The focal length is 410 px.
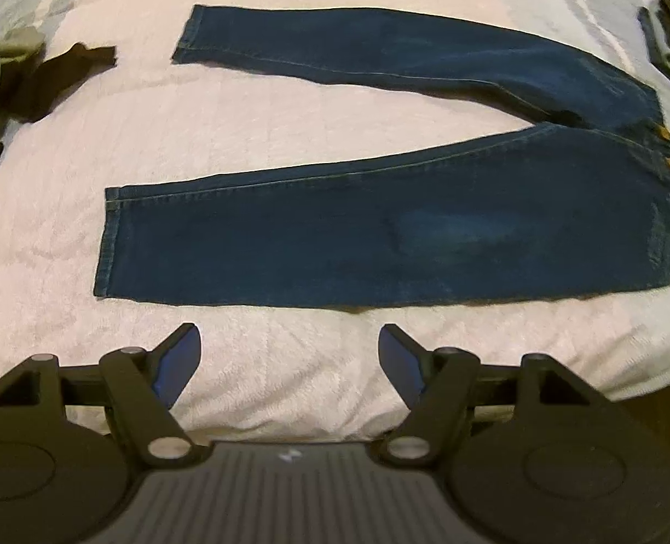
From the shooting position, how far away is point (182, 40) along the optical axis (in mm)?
550

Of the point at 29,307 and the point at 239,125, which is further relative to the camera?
the point at 239,125

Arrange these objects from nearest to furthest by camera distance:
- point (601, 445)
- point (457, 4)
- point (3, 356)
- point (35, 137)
point (601, 445) < point (3, 356) < point (35, 137) < point (457, 4)

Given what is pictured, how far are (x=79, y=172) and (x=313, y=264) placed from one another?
1.125ft

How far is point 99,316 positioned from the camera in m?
0.392

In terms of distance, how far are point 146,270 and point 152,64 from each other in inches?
13.95

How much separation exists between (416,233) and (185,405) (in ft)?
0.983

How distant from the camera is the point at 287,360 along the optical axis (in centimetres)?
38.5

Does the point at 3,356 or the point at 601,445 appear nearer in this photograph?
the point at 601,445

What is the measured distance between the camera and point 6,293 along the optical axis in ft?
1.279

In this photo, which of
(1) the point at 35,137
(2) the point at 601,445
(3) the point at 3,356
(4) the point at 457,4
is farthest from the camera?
(4) the point at 457,4

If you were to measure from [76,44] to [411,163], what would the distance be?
1.945 feet

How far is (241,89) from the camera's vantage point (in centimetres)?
51.9

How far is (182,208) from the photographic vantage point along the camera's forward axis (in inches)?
17.25

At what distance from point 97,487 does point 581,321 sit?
511mm

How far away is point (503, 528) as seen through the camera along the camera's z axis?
45 mm

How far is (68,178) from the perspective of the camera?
0.454 metres

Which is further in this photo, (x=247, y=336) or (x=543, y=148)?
(x=543, y=148)

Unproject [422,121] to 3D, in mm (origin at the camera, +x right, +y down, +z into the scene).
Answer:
(123, -200, 517)

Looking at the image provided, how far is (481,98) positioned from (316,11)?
312 mm

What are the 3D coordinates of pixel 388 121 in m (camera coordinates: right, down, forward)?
(0.074, -0.198, 0.514)

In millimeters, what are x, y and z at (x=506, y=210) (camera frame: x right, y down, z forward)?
(207, -69, 457)

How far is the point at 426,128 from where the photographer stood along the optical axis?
0.514m
